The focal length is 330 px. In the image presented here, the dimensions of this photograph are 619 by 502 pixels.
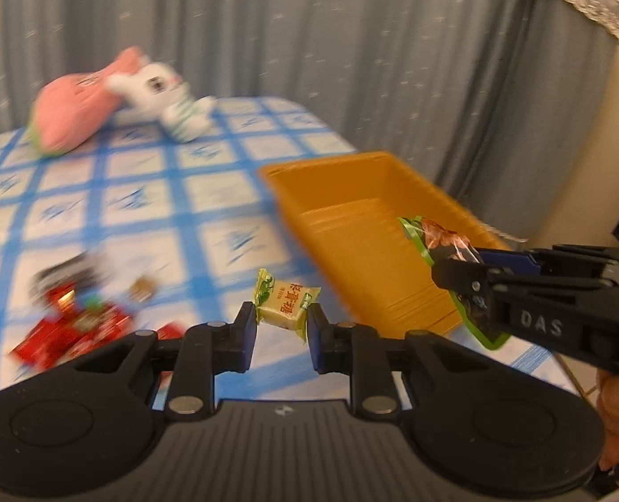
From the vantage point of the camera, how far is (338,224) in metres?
0.424

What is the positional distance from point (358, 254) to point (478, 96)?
3.673 feet

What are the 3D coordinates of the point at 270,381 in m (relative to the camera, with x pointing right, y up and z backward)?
(-0.031, -0.108, -0.258)

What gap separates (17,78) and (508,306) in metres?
0.908

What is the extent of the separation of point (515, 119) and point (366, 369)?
1.266m

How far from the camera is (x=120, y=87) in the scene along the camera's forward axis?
0.406 metres

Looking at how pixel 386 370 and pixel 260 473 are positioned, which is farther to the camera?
pixel 386 370

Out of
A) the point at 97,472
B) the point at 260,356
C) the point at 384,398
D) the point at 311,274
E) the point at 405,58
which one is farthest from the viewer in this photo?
the point at 405,58

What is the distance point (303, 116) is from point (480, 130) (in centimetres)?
93.1

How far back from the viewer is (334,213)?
44.1cm

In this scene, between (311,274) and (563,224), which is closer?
(311,274)

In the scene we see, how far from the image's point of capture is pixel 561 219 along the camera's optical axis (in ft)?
3.981

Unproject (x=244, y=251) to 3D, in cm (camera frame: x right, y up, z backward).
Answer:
(-7.1, -0.1, -36.2)

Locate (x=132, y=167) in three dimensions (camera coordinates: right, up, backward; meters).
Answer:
(-0.268, 0.125, -0.442)

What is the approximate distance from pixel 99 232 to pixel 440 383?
0.387m

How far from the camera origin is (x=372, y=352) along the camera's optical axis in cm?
8.8

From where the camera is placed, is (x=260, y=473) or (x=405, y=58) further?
(x=405, y=58)

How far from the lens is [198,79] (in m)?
0.679

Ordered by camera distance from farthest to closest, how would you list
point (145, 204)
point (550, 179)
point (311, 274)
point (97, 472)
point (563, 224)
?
point (563, 224)
point (550, 179)
point (145, 204)
point (311, 274)
point (97, 472)

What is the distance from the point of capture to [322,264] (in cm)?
32.8

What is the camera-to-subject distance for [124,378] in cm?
6.5

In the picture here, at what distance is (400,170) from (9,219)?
1.812 ft

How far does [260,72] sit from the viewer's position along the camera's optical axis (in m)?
0.769
